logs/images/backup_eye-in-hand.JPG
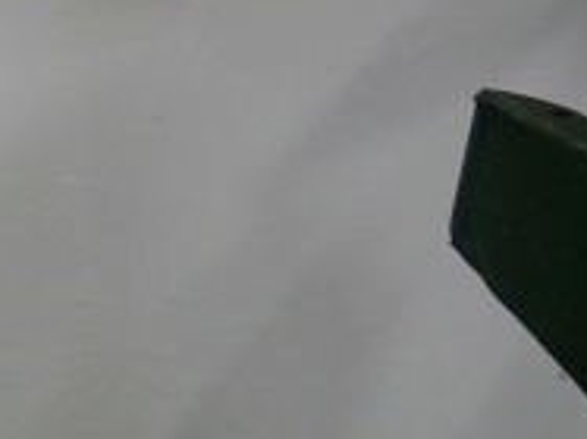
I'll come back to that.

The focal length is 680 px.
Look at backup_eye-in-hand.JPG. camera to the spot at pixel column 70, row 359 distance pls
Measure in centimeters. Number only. 17.9
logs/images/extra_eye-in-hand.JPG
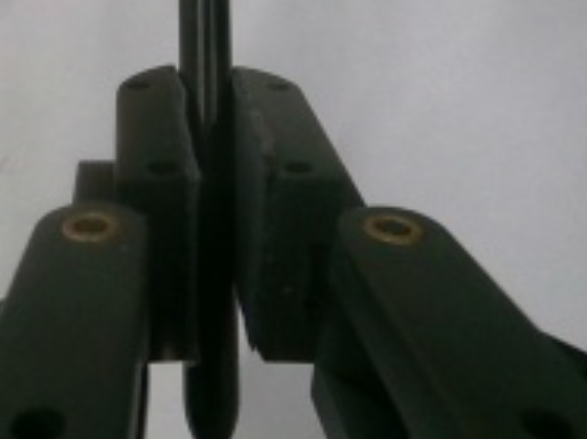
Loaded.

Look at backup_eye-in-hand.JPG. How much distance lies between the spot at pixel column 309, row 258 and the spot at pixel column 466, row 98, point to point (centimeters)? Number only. 7.2
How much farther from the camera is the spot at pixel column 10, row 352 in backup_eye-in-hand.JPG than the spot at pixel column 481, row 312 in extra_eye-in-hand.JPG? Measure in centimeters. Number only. 10.7
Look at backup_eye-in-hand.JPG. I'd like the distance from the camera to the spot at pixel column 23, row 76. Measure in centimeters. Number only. 22.2
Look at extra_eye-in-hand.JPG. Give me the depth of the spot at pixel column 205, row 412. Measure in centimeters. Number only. 10.9
